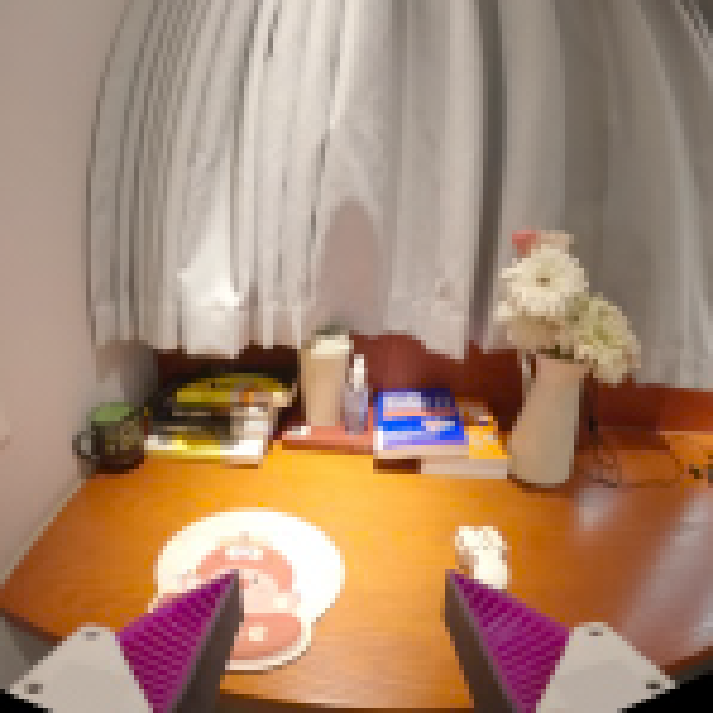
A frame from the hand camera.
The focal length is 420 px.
Q: i need the depth for the white plate at (256, 581)
I need it in centimeters. Format: JSON
A: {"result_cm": 41.8}
Q: Which is nearer to the camera, would you say: the small white mouse at (480, 557) or the flower vase at (543, 409)? Format: JSON
A: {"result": "small white mouse"}
Q: Which object lies further away from the lens, the curtains at (423, 122) or the wooden desk at (614, 552)? Format: JSON
A: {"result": "curtains"}
Q: Which has the larger distance to the camera, the surface at (600, 404) or the surface at (437, 227)? Format: JSON
A: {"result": "surface at (600, 404)"}
Q: How far from the camera would you say the surface at (586, 552) is (centimeters)? Format: JSON
A: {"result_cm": 47.1}
Q: Based on this photo, what's the distance between the small white mouse at (480, 557) and the flower vase at (543, 409) (centimeters)? Format: JSON
A: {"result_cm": 27.1}
Q: What distance separates the surface at (538, 232) from the camera (centimeters)? Format: JSON
A: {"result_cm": 54.8}
Q: So how far is the white plate at (256, 581) from the surface at (456, 562) (centimeters)? Format: JSON
A: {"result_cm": 24.8}
